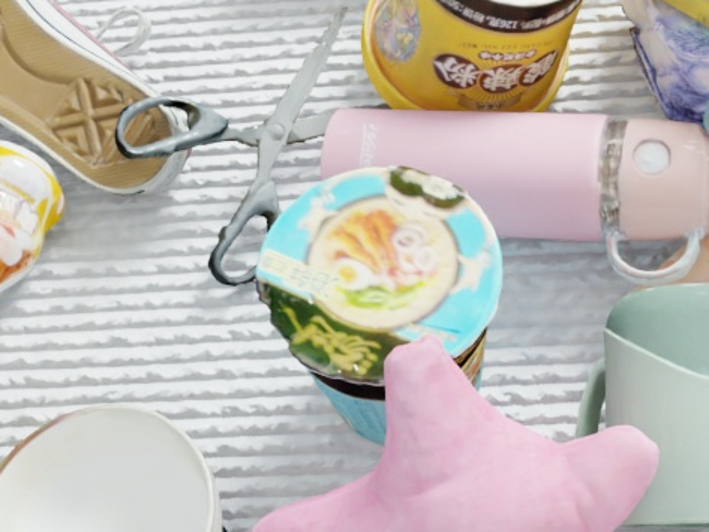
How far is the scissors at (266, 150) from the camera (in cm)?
75.5
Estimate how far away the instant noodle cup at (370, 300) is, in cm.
65.9
